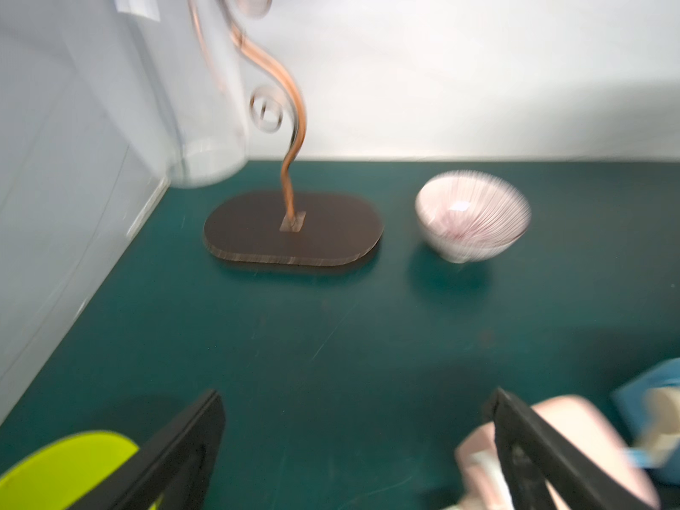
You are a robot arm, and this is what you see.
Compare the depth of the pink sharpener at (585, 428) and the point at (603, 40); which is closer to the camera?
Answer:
The pink sharpener at (585, 428).
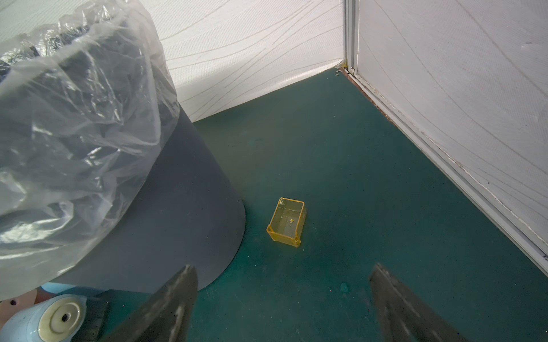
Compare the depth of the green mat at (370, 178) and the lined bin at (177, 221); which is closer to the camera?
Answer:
The lined bin.
